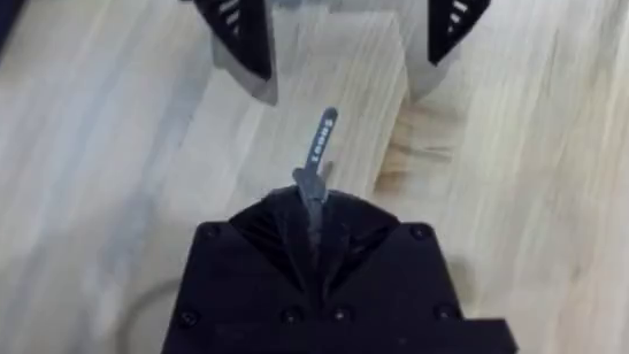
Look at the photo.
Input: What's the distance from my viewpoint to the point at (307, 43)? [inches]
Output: The camera's distance to the point at (307, 43) comes out to 12 in.
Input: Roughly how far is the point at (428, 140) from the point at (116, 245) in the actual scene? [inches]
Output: The straight-line distance between the point at (428, 140) and the point at (116, 245) is 9 in.
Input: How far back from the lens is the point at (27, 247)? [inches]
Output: The camera depth at the point at (27, 247) is 11 in.
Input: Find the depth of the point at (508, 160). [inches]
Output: The camera sees the point at (508, 160) at a depth of 12 in.
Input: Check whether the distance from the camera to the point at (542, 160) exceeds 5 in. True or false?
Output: true
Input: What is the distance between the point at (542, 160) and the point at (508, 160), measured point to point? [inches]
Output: Going straight from the point at (542, 160) to the point at (508, 160) covers 1 in.
